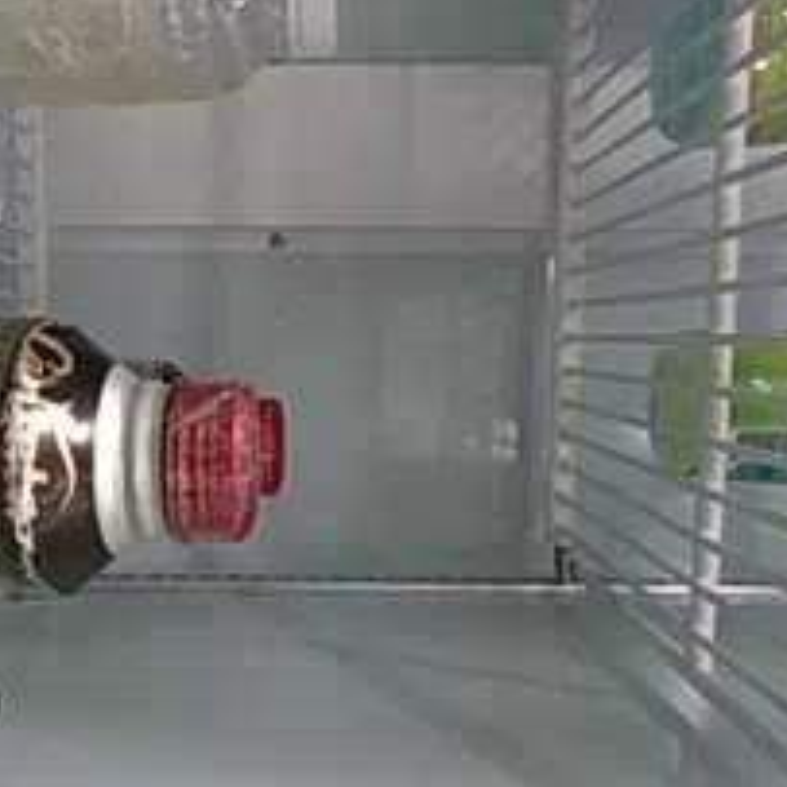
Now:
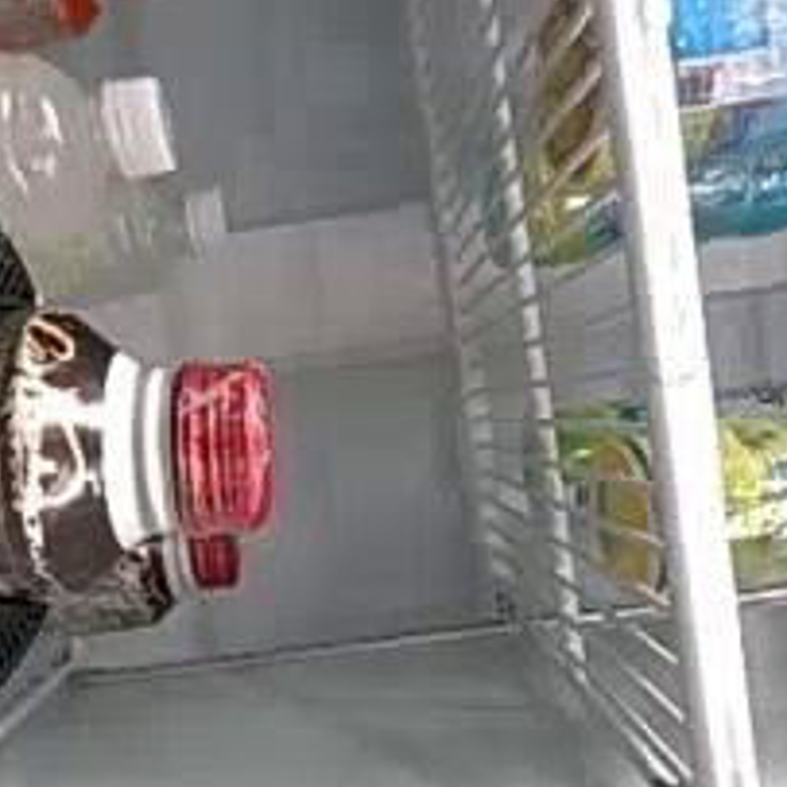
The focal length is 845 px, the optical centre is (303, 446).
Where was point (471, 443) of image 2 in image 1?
[557, 367]
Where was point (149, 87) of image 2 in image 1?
out of view
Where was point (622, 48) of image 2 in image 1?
out of view
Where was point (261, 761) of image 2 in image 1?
[290, 724]
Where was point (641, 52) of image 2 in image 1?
out of view
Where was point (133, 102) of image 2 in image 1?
out of view
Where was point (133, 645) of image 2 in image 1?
hidden
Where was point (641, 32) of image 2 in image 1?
out of view
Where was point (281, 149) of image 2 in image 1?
out of view
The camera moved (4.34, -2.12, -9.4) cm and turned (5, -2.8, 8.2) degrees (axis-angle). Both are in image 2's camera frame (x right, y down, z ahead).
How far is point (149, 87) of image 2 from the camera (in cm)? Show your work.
In image 1: out of view, so can't triangulate
Depth ~ 26.7 cm
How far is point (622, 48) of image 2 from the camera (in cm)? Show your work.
In image 1: out of view, so can't triangulate
Depth ~ 20.4 cm
